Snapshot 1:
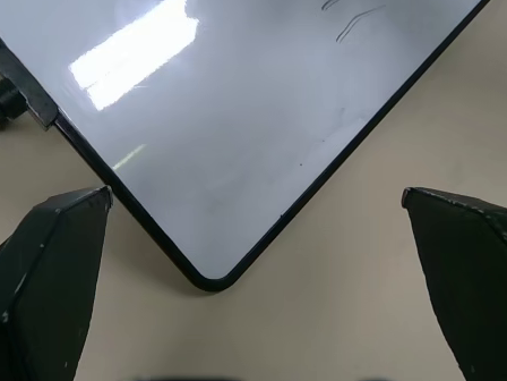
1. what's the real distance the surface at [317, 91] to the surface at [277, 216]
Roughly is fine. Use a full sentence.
The Euclidean distance from the surface at [317, 91] to the surface at [277, 216] measures 0.06 meters.
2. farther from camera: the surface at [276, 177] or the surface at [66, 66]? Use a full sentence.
Between the surface at [276, 177] and the surface at [66, 66], the object deeper in the scene is the surface at [276, 177].
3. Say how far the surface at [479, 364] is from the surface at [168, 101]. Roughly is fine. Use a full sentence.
The straight-line distance between the surface at [479, 364] and the surface at [168, 101] is 0.12 meters.
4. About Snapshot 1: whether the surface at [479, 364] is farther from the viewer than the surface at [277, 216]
No.
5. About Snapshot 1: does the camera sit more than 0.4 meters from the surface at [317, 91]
No.
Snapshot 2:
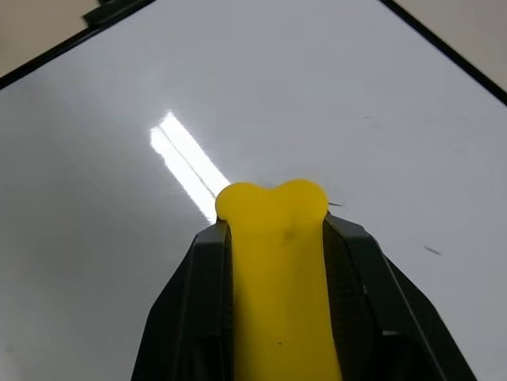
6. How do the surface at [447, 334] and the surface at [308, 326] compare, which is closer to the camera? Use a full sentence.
Checking the surface at [447, 334] against the surface at [308, 326], the one with less depth is the surface at [447, 334].
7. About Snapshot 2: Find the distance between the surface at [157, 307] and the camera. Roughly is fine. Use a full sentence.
The surface at [157, 307] lies at roughly 0.07 meters from the camera.
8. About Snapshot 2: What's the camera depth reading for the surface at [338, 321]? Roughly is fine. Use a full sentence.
The distance between the lens and the surface at [338, 321] is 0.08 meters.
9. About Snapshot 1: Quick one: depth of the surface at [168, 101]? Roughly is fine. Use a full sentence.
From the lens, the surface at [168, 101] is about 0.15 meters away.
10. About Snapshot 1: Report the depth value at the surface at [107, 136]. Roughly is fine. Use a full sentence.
Seen from the camera, the surface at [107, 136] lies at a depth of 0.14 meters.
